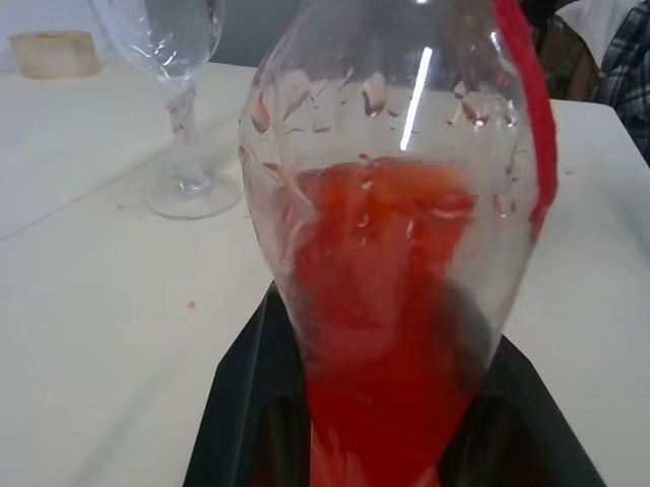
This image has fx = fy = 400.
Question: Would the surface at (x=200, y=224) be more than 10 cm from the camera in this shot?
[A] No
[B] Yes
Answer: B

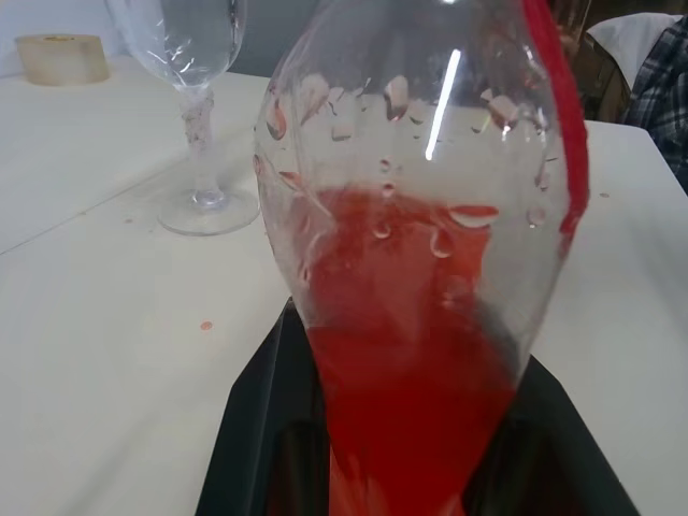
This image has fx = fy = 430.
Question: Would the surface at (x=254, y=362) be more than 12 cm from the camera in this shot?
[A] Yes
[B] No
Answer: B

